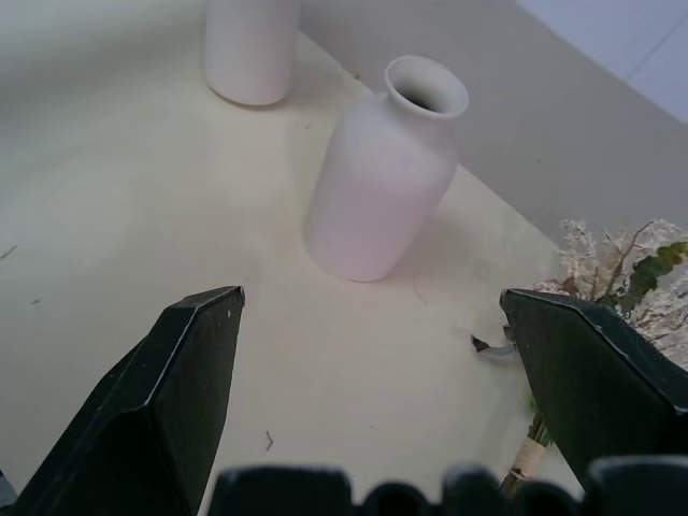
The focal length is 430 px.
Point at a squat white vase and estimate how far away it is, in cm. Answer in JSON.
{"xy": [383, 184], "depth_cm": 23.8}
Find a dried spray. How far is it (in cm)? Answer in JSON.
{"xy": [624, 273], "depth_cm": 29.8}
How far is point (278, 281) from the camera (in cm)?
29.7
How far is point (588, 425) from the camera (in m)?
0.072
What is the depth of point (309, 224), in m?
0.307
